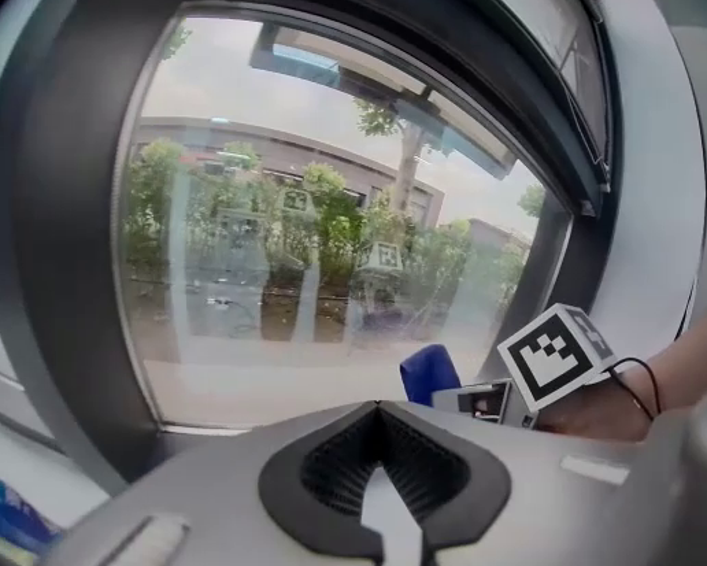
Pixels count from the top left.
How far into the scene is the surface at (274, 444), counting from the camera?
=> 6.1 cm.
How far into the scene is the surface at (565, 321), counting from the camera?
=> 11.1 cm.
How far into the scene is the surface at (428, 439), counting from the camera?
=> 6.1 cm.
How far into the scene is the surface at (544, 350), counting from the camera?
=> 11.6 cm.
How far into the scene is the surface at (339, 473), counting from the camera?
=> 6.4 cm.
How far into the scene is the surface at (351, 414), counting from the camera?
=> 8.8 cm.
